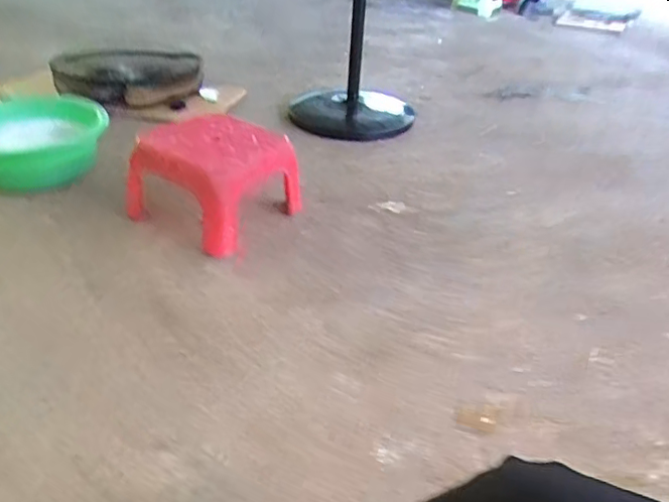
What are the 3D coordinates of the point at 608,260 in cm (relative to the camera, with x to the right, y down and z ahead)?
(59.8, 2.1, 127.4)

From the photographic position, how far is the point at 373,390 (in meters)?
0.941

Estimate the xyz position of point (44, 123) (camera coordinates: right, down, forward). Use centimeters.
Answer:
(-69.4, -30.6, 139.8)

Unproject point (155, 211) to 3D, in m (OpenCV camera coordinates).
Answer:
(-0.395, -0.088, 1.290)

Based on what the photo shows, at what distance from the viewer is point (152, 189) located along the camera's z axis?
50.26 inches

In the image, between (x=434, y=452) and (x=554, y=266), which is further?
(x=554, y=266)

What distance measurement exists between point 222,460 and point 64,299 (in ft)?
1.642

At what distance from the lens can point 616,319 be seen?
1.115 metres

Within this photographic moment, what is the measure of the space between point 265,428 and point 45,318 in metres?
0.485

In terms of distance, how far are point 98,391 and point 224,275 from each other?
1.058 ft

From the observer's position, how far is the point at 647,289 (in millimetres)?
1193

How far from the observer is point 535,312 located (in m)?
1.123

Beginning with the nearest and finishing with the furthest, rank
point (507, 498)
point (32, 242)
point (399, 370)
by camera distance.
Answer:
point (507, 498) < point (399, 370) < point (32, 242)

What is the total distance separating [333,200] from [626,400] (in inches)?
31.18

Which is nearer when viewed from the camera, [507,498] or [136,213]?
[507,498]

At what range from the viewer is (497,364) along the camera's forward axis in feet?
3.230

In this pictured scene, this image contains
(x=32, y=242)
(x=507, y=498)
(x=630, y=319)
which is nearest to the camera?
(x=507, y=498)

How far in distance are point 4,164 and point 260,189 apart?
0.604 m

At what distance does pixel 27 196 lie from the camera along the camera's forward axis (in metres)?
1.385

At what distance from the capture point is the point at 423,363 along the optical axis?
0.991 meters

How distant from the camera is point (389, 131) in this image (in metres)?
1.885

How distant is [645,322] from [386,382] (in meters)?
0.531

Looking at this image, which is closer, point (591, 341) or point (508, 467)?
point (508, 467)
